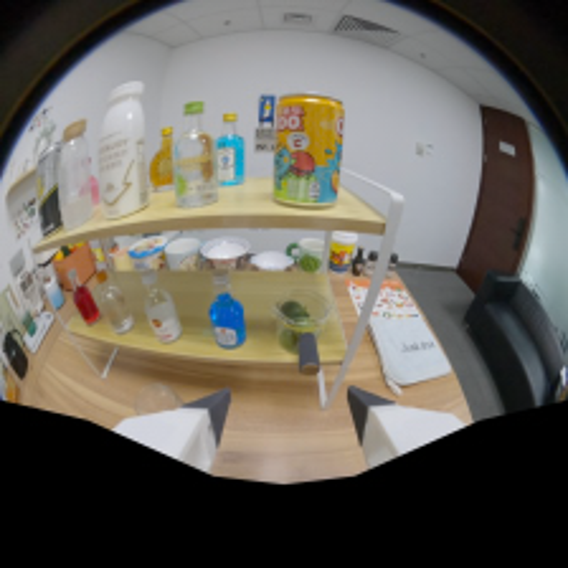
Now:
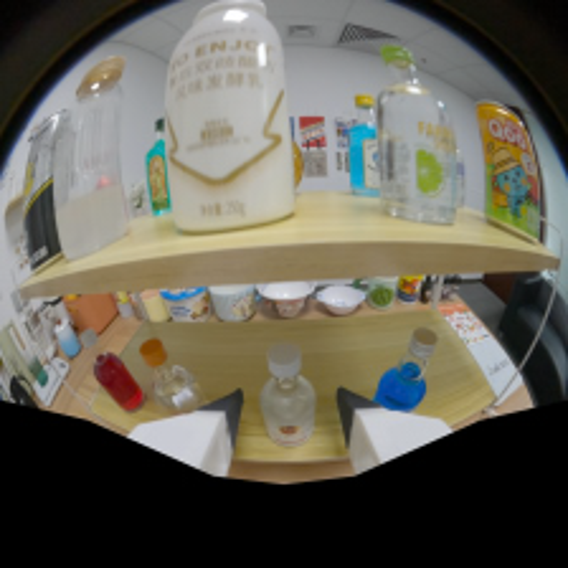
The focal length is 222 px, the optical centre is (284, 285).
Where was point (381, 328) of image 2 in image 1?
[263, 281]
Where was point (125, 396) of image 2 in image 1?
[89, 314]
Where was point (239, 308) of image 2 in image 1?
[185, 264]
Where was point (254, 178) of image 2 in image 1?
[121, 201]
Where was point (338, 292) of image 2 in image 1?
[270, 257]
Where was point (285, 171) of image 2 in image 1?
[133, 194]
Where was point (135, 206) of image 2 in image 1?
hidden
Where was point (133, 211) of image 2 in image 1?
hidden
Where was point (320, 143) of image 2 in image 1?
hidden
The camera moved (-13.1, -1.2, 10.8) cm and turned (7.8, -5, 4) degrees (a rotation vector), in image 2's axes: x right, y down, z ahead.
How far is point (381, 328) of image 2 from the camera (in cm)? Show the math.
Same point in image 1: (263, 281)
Lens distortion: too large to triangulate
Depth by eye ~ 27.2 cm
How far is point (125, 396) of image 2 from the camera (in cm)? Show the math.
Same point in image 1: (89, 314)
Lens distortion: too large to triangulate
Depth by eye ~ 15.5 cm
